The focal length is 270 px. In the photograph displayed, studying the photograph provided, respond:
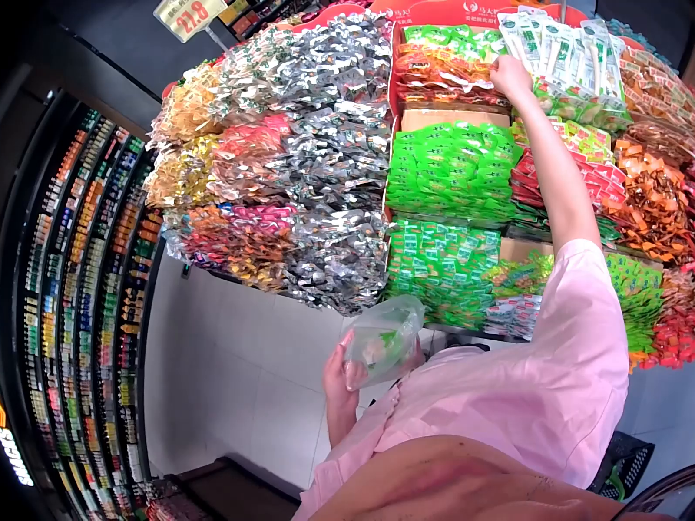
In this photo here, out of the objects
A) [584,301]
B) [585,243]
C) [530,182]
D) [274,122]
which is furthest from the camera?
[274,122]

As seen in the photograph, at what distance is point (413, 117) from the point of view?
1.961 ft

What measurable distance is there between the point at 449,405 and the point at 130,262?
5.36 meters

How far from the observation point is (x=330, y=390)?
448mm

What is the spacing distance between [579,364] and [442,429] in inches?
5.09

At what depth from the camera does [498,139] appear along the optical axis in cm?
48.0

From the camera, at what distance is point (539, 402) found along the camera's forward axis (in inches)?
6.03

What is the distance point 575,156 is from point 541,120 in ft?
0.76

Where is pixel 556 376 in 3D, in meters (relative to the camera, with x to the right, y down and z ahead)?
(0.174, 0.097, 0.157)

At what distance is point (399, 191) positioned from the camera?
23.18 inches

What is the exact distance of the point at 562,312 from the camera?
21.9cm

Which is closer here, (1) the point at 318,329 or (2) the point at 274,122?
(2) the point at 274,122

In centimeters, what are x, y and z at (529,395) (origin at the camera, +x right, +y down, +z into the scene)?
(15.0, 11.3, 16.3)

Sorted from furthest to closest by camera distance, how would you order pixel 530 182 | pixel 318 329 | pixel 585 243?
pixel 318 329 > pixel 530 182 > pixel 585 243

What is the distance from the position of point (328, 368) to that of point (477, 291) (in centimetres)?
42.6

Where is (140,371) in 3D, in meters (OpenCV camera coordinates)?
(-4.199, 2.153, 3.803)

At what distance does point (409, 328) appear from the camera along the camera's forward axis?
550 millimetres

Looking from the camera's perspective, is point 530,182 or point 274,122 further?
point 274,122

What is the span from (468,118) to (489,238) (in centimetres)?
31.3

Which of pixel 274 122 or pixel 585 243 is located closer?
pixel 585 243

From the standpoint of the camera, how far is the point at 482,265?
646 millimetres

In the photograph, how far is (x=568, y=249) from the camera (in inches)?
9.98

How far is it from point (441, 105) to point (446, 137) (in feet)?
0.37
